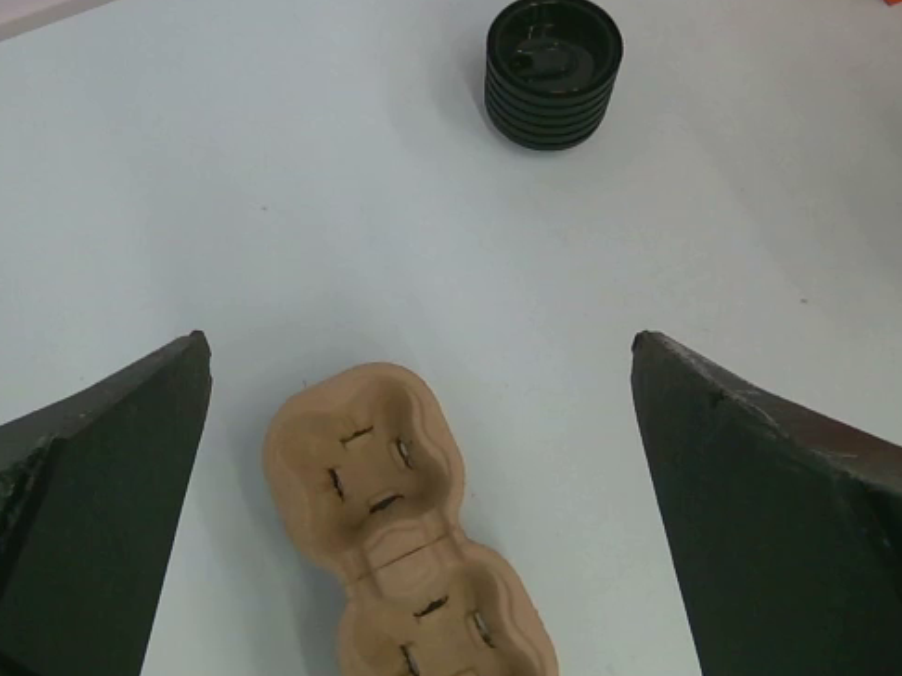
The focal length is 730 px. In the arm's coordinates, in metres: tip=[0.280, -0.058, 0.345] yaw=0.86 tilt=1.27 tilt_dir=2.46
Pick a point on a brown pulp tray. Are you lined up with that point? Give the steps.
Brown pulp tray: at (364, 467)
Spot straight below the gripper: (465, 478)
Offset right in the image ~ -0.062 m
Offset up in the image ~ 0.011 m
Image right, in the arm's axes = (cos(yaw), sin(yaw)) = (cos(0.86), sin(0.86)) = (0.652, 0.758)
Image up, in the arm's axes = (-sin(yaw), cos(yaw)) = (-0.758, 0.652)
Move = offset right * image right + offset up * image up = -0.062 * (0.652, 0.758) + 0.011 * (-0.758, 0.652) = (-0.049, -0.040) m
Target = tip + move = (0.280, -0.058) + (-0.049, -0.040) = (0.231, -0.098) m
Length of the move = sqrt((-0.049)**2 + (-0.040)**2) = 0.063 m
Lined up (within 0.02 m)? 0.063 >= 0.02, so no
